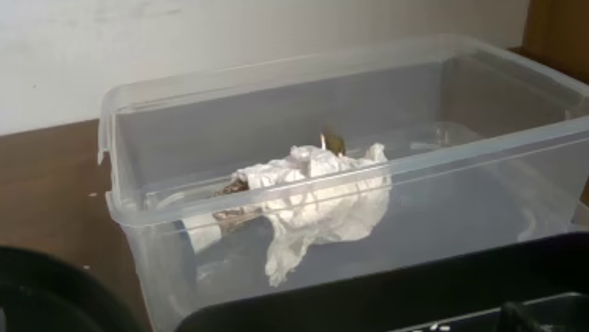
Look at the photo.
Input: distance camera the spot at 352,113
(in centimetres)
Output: In camera coordinates, the spot at 352,113 has a depth of 48.1 centimetres.
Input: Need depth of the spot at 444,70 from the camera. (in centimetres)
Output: The estimated depth of the spot at 444,70 from the camera is 48.9 centimetres.
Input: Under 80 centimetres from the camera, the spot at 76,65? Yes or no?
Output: yes
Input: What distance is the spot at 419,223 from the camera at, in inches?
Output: In this image, the depth of the spot at 419,223 is roughly 13.5 inches.
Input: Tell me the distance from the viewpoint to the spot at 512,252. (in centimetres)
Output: The range from the camera to the spot at 512,252 is 32.6 centimetres.
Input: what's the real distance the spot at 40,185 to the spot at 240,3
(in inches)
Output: The distance separating the spot at 40,185 and the spot at 240,3 is roughly 12.0 inches.
